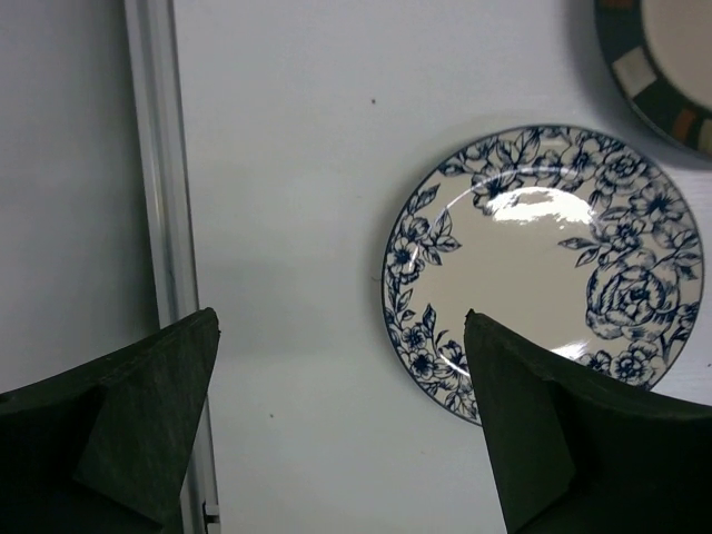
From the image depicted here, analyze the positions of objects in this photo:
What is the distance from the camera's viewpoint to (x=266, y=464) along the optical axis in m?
0.355

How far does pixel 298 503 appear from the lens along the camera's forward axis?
35.9 cm

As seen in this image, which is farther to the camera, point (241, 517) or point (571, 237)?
point (241, 517)

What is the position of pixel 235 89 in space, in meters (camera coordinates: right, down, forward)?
(-0.090, -0.128, 0.312)

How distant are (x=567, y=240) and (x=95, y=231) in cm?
36.0

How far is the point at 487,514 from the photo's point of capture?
350mm

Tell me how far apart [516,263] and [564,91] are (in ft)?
0.402

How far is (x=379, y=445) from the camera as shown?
13.65 inches

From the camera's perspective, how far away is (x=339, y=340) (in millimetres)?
336

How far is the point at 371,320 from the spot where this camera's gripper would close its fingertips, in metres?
0.185

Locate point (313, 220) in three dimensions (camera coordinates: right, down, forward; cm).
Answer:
(-3.5, -3.5, 32.3)

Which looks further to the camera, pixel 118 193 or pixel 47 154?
pixel 118 193

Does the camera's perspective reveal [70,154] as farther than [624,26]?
Yes

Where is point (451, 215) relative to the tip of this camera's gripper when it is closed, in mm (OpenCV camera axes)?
(70, -55, 156)

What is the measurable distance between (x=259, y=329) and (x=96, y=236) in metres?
0.151

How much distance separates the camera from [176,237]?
334 mm

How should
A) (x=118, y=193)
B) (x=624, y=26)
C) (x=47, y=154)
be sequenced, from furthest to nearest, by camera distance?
1. (x=118, y=193)
2. (x=47, y=154)
3. (x=624, y=26)

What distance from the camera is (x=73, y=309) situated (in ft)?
1.081

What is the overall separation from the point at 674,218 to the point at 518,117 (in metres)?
0.124

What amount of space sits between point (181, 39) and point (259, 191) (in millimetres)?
121

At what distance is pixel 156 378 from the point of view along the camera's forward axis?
10.4cm

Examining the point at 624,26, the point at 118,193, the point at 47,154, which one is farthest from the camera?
the point at 118,193

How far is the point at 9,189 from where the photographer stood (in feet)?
0.927

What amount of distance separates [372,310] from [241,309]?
10.0cm

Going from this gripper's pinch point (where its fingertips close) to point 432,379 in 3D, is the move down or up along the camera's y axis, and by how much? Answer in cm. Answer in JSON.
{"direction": "down", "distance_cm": 6.3}

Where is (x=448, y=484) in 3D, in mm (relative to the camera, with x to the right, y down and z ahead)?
(71, 175, 348)

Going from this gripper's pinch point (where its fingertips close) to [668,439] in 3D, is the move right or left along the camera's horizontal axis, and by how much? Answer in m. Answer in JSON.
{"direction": "right", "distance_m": 0.044}
